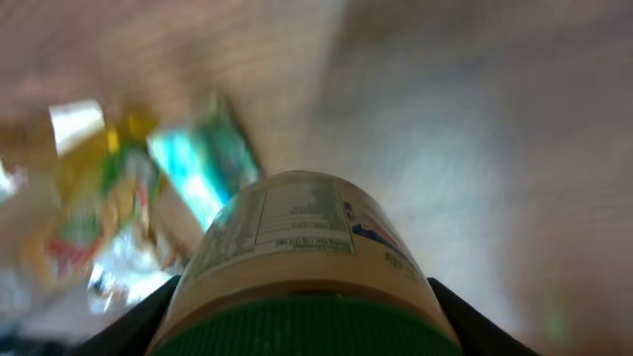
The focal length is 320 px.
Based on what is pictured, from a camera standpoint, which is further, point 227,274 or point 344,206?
point 344,206

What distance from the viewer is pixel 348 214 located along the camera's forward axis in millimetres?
84

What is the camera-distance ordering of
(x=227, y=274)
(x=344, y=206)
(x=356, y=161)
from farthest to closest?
(x=356, y=161)
(x=344, y=206)
(x=227, y=274)

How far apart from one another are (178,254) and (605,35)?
34.1 cm

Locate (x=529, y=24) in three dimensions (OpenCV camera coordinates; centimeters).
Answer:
(9.1, -6.4, 13.3)

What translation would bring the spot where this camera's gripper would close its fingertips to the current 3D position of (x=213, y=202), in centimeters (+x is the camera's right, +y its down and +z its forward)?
(-5.6, -2.1, 8.5)

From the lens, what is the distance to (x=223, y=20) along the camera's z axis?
166 millimetres

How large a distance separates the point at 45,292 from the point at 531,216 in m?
0.266

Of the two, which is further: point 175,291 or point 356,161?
point 356,161

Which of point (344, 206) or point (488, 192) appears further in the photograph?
point (488, 192)

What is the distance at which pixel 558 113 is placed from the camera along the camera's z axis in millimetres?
152

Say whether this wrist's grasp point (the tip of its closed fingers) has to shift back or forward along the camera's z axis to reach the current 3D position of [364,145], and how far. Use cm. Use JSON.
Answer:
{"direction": "forward", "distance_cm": 9.7}

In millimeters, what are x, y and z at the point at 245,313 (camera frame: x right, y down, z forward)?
(-12, 24, 57)

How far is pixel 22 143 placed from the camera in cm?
24.9

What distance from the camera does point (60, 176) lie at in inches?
6.69

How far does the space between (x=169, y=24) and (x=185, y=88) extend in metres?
0.038

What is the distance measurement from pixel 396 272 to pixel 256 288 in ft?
0.099

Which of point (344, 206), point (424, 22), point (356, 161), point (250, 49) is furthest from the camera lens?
point (356, 161)

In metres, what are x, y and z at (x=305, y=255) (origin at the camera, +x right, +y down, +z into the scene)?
(-0.002, 0.016, 0.067)

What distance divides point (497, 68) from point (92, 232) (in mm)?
222

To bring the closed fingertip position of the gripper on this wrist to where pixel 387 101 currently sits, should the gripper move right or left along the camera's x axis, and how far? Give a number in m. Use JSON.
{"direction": "right", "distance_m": 0.039}

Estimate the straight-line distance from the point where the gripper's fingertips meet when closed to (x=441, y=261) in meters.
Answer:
0.173

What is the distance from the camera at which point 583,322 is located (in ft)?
0.779

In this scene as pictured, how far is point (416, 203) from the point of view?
20.8cm

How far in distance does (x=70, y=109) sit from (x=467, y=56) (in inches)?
10.50

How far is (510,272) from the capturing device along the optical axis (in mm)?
225

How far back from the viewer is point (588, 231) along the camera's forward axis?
0.616 ft
